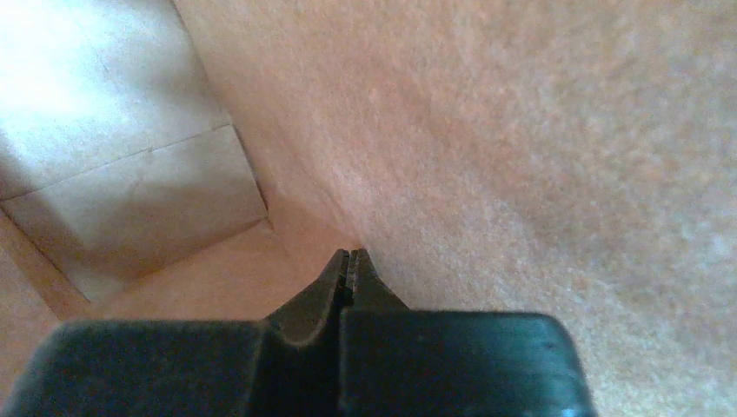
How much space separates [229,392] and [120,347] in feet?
0.034

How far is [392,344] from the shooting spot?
3.2cm

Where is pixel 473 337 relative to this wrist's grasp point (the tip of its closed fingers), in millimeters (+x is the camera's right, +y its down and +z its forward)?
(17, -7, -117)

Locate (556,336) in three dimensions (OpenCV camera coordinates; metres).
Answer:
(0.016, 0.011, 0.032)

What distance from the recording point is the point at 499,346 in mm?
32

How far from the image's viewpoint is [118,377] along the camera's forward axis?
0.097ft

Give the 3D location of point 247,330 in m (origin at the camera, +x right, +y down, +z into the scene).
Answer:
(-0.011, 0.010, 0.033)

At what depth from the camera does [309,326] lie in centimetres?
7.5

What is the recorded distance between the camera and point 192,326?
0.032m

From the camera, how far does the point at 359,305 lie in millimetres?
87

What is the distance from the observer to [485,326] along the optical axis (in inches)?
1.29

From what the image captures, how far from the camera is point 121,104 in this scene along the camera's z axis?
0.230 m

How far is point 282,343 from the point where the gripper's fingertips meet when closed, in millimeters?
109

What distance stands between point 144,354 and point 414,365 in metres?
0.022

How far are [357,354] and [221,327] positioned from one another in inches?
0.47

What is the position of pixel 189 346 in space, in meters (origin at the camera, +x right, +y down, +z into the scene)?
(-0.015, 0.011, 0.031)

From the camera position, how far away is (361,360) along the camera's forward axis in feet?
0.102
